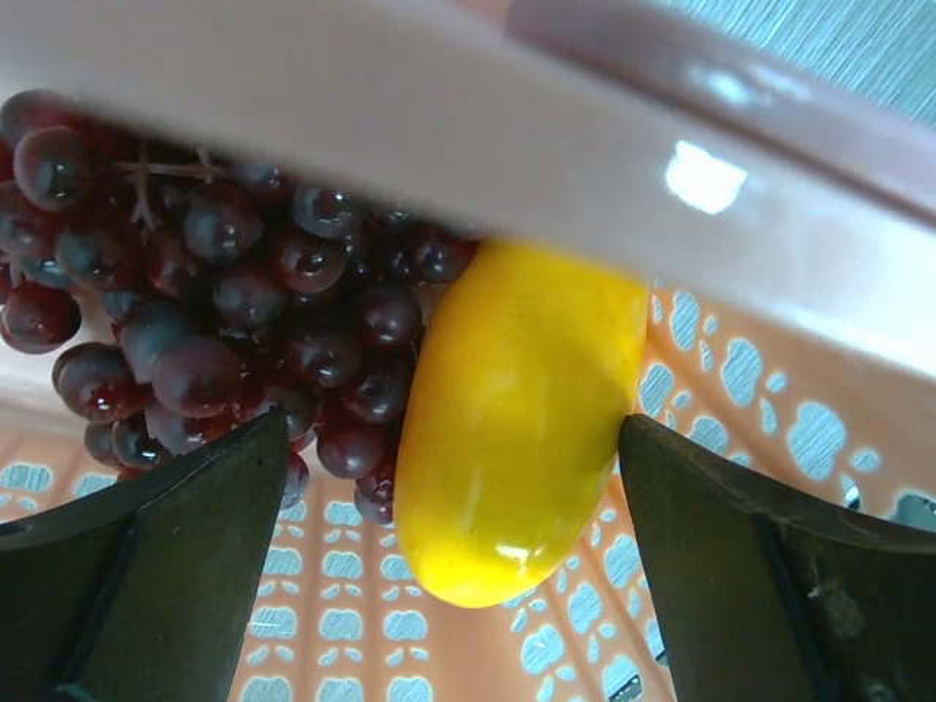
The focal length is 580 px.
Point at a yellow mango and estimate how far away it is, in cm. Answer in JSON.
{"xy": [524, 383], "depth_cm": 13.4}
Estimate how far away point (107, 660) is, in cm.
7.5
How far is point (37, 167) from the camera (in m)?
0.121
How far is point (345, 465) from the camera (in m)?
0.164
